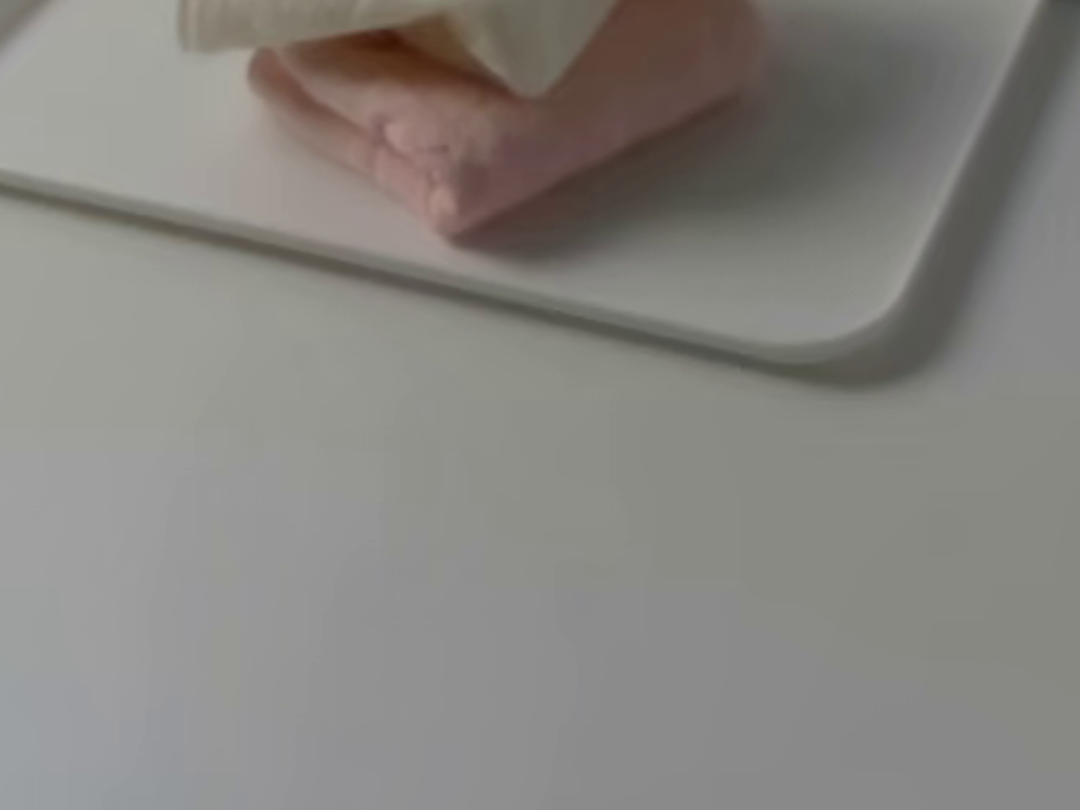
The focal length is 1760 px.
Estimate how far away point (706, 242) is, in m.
0.558
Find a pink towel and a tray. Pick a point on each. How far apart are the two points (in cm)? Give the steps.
Pink towel: pixel (454, 146), depth ≈ 53.3 cm
Tray: pixel (770, 233), depth ≈ 56.1 cm
Difference in the image plane ≈ 9.8 cm
Depth difference = 56.1 − 53.3 = 2.8 cm
Straight-line distance = √(difference in the image plane² + depth difference²) = √(9.8² + 2.8²) = 10.2 cm
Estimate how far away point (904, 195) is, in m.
0.570
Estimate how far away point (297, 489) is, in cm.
49.3
